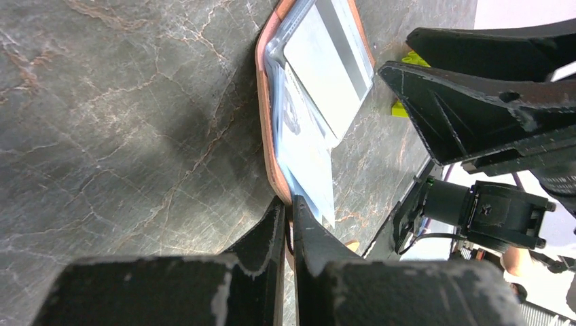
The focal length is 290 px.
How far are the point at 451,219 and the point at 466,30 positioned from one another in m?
0.304

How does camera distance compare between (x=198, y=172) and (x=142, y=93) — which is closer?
(x=142, y=93)

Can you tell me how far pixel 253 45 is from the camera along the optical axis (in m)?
0.149

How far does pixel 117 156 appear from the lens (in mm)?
111

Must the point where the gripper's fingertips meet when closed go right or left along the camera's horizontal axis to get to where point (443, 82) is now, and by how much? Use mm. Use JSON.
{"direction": "right", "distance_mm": 94}

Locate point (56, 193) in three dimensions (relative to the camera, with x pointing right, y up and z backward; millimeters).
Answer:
(-80, -10, -99)

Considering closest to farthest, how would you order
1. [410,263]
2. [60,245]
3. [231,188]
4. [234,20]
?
[410,263] → [60,245] → [234,20] → [231,188]

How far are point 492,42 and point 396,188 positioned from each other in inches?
8.84

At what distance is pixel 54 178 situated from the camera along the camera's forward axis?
0.097 m

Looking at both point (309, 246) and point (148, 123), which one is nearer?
point (309, 246)

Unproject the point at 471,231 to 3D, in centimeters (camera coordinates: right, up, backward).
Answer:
(24.4, -9.3, -39.9)

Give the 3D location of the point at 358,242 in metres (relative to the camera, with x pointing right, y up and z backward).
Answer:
(0.071, -0.085, -0.320)

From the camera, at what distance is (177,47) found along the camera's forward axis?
12.0cm

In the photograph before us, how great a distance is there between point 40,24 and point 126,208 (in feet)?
0.224

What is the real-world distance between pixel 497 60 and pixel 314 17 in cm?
12.5

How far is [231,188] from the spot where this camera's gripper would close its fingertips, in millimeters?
34

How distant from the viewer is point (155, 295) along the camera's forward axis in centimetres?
3.2

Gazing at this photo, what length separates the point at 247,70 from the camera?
15.0cm

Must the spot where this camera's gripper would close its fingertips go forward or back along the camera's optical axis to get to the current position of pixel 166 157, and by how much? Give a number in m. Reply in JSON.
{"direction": "back", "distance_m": 0.023}

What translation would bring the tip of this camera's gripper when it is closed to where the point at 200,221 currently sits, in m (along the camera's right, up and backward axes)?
(-0.045, -0.011, 0.000)

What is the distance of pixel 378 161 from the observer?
0.312 meters

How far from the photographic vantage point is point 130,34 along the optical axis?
105 millimetres

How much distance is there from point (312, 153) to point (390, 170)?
21.0 centimetres

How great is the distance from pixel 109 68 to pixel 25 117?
29 millimetres

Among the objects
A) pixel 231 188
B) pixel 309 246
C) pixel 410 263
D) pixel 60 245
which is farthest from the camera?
pixel 231 188

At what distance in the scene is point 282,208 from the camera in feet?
0.399

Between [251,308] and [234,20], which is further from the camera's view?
[234,20]
